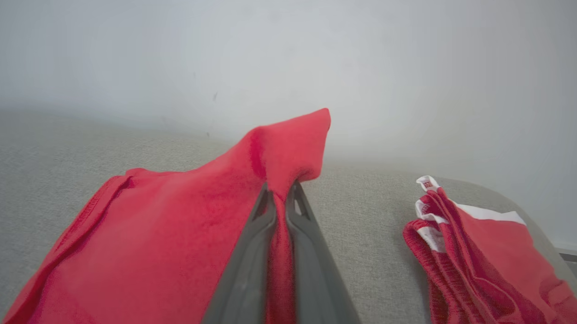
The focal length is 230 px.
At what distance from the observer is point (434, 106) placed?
384mm

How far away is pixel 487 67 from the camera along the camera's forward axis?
1.116ft

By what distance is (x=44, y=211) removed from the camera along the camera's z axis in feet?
0.662

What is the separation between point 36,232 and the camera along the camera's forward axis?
0.602 feet

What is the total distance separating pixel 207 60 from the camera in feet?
1.287

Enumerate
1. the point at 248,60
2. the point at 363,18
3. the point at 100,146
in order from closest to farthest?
1. the point at 100,146
2. the point at 363,18
3. the point at 248,60

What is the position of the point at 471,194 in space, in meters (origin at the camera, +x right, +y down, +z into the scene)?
(0.243, 0.043, 0.293)

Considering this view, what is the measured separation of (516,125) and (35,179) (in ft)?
2.260

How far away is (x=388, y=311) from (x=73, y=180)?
1.088ft

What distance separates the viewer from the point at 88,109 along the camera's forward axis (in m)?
0.479

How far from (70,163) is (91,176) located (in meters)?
0.046

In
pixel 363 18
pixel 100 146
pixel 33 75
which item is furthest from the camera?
pixel 33 75

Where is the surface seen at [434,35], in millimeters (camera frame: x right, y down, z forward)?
(206, -179, 328)

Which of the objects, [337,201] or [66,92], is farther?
[66,92]

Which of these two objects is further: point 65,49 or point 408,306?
point 65,49

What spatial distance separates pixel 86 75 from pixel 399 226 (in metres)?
0.589

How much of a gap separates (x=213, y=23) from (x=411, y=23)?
0.288 metres

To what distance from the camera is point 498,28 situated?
311 millimetres

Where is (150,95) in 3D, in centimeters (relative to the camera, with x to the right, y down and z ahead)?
(-26.5, -12.8, 44.2)

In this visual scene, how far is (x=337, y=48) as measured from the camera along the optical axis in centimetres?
35.6

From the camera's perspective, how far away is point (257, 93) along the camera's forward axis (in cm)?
41.4

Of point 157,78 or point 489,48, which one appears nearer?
point 489,48

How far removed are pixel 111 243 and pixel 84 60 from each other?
412 mm
